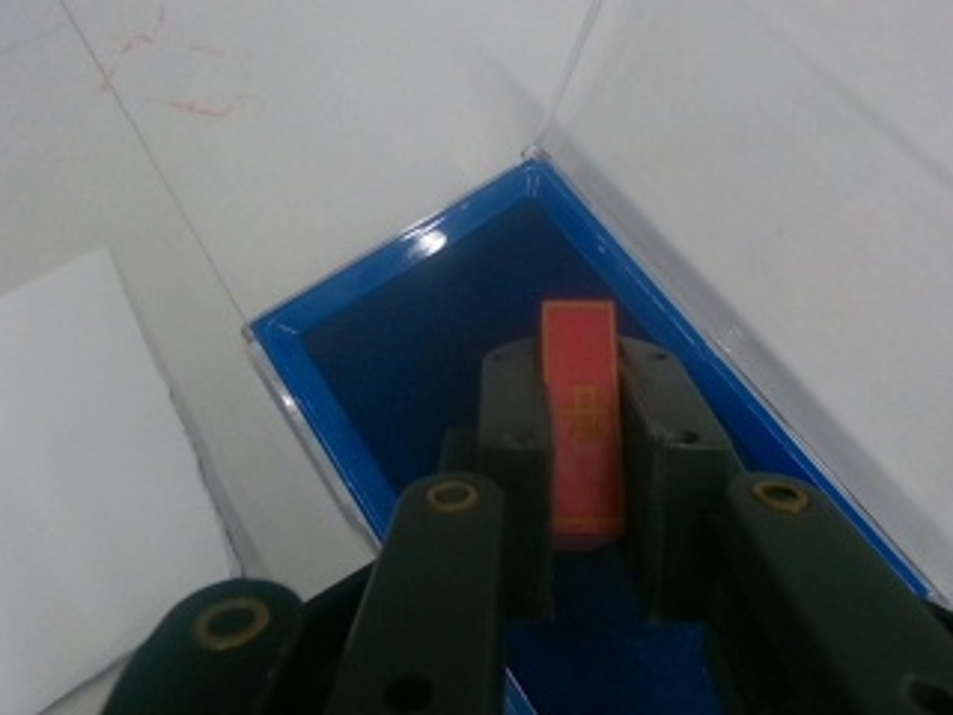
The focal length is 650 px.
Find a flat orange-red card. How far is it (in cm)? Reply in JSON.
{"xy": [582, 415], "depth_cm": 9.1}
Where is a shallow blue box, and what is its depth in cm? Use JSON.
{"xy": [394, 344], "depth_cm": 14.7}
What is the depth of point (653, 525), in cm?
7.6
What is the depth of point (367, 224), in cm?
17.7
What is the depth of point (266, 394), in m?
0.16
